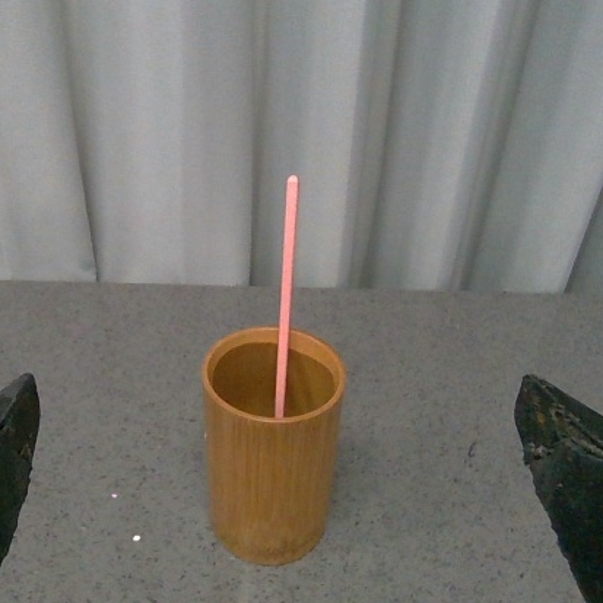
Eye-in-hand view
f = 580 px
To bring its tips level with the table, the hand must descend 28.4 cm.
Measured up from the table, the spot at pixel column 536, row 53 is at 23.9 cm.
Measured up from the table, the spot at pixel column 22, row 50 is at 25.2 cm.
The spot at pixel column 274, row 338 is 12.3 cm above the table.
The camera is 35.5 cm above the table.
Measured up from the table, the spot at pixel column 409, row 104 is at 18.8 cm.
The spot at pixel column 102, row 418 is 0.0 cm above the table.
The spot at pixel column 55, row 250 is 4.0 cm above the table.
